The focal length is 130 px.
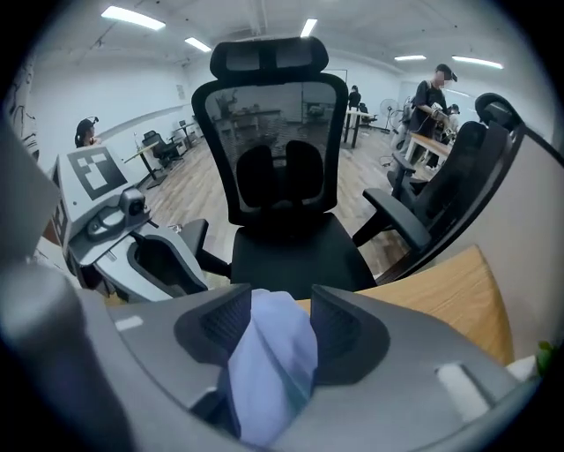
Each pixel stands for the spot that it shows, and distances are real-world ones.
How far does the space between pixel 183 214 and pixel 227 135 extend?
138.3 cm

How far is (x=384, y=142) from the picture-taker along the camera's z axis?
2865 millimetres

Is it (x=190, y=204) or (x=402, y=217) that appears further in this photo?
(x=190, y=204)

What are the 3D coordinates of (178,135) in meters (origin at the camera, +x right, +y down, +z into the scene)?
(-3.060, -2.516, 2.948)

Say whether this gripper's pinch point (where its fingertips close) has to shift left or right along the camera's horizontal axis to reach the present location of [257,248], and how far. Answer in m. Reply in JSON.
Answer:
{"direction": "left", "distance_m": 0.089}

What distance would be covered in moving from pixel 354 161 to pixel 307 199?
207.8cm

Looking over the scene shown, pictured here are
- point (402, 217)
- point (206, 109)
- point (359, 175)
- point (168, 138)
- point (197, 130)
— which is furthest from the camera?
point (197, 130)

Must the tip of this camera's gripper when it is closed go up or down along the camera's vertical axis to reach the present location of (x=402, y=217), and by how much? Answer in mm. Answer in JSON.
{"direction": "up", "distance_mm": 60}

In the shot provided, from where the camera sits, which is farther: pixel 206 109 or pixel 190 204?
pixel 190 204

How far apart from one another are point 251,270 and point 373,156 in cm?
291.0

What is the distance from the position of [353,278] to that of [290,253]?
240 millimetres

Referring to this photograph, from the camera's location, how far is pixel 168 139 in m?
2.517

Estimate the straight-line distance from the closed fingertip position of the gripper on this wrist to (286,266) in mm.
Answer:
371

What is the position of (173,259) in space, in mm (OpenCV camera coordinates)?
(-131, 48, 131)

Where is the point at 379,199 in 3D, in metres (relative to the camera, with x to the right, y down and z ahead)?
(0.287, -0.063, 0.338)

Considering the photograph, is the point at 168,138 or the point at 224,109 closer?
the point at 224,109

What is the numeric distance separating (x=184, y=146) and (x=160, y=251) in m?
4.583

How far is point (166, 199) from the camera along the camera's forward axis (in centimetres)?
160.9

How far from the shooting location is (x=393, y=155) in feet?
2.284

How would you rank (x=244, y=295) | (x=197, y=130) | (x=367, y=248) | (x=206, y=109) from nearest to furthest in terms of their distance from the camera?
(x=244, y=295)
(x=206, y=109)
(x=367, y=248)
(x=197, y=130)

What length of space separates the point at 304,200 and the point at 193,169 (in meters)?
2.632

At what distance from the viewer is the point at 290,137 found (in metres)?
0.410

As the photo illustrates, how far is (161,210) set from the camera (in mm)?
1450

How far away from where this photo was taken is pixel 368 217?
1.169 metres

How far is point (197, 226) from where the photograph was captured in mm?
324

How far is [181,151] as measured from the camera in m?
2.991

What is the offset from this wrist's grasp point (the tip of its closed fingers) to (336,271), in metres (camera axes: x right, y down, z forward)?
(0.193, 0.121, 0.312)
